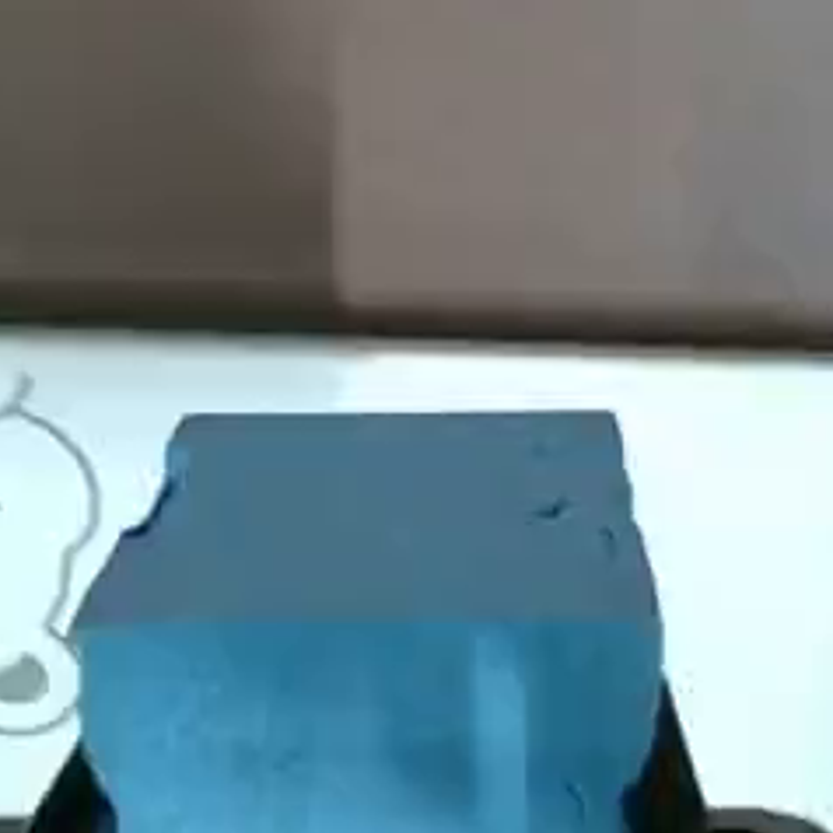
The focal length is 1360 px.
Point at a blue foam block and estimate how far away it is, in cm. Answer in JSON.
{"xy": [372, 656], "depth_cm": 12.6}
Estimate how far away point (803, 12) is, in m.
0.252
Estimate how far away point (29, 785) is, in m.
0.306
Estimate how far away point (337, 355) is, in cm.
26.8
